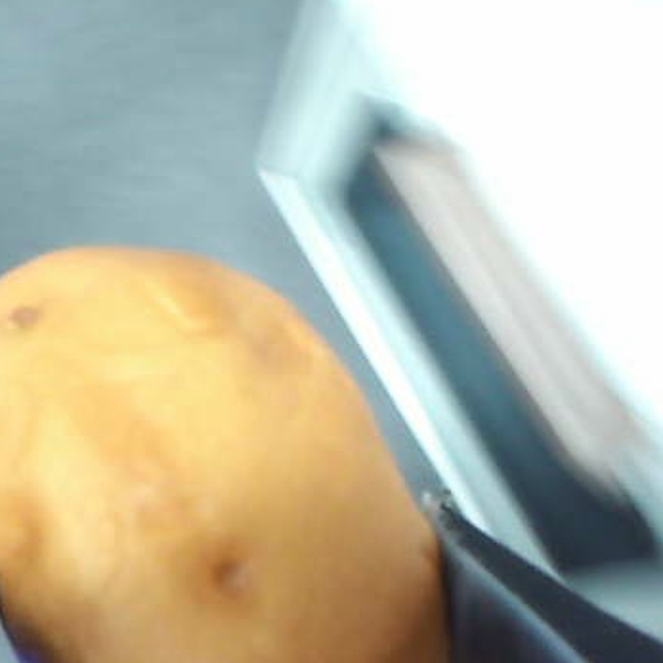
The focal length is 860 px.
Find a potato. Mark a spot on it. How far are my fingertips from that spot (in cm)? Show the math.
Where the fingertips would meet: at (220, 522), depth ≈ 13.4 cm
Potato: at (213, 551), depth ≈ 8.9 cm
Ahead = object depth - fingertip depth = 8.9 - 13.4 = -4.5 cm
Right of the fingertips ≈ -0.1 cm
Down from the fingertips ≈ -0.6 cm
Total distance = √(ahead² + right² + down²) = √((-4.5)² + (-0.1)² + (-0.6)²) = 4.5 cm
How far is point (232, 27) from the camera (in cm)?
52.4
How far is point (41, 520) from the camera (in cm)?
9.5
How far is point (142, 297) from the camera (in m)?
0.111
